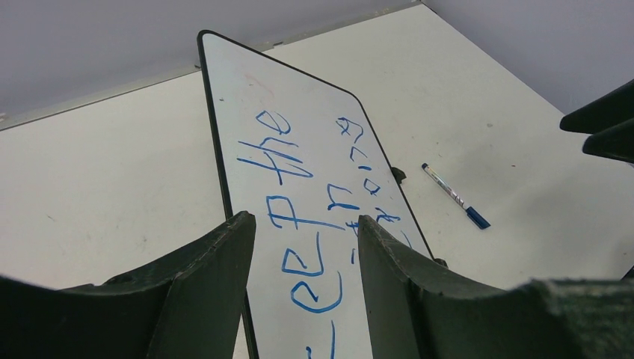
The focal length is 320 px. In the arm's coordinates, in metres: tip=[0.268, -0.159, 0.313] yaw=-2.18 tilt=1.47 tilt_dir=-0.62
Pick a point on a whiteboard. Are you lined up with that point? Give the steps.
Whiteboard: at (304, 171)
Spot straight below the gripper: (287, 296)
Gap right in the image ≈ 0.012 m
Gap up in the image ≈ 0.146 m
Image right, in the arm's axes = (cos(yaw), sin(yaw)) = (cos(-2.18), sin(-2.18)) = (-0.572, -0.820)
Image up, in the arm's axes = (-sin(yaw), cos(yaw)) = (0.820, -0.572)
Move = gap right × image right + gap up × image up = 0.012 × (-0.572, -0.820) + 0.146 × (0.820, -0.572) = (0.113, -0.093) m
Goal = tip + move = (0.268, -0.159) + (0.113, -0.093) = (0.381, -0.252) m
Length of the move = √(0.113² + (-0.093)²) = 0.146 m
Lined up (within 0.02 m)? 0.146 ≥ 0.02, so no
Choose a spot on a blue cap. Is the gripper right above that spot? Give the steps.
Blue cap: at (478, 220)
Spot straight below the gripper: (287, 296)
Gap right in the image ≈ 0.298 m
Gap up in the image ≈ 0.167 m
Image right, in the arm's axes = (cos(yaw), sin(yaw)) = (cos(-2.18), sin(-2.18)) = (-0.572, -0.820)
Image up, in the arm's axes = (-sin(yaw), cos(yaw)) = (0.820, -0.572)
Move = gap right × image right + gap up × image up = 0.298 × (-0.572, -0.820) + 0.167 × (0.820, -0.572) = (-0.034, -0.340) m
Goal = tip + move = (0.268, -0.159) + (-0.034, -0.340) = (0.234, -0.499) m
Length of the move = √((-0.034)² + (-0.340)²) = 0.342 m
Lined up (within 0.02 m)? 0.342 ≥ 0.02, so no
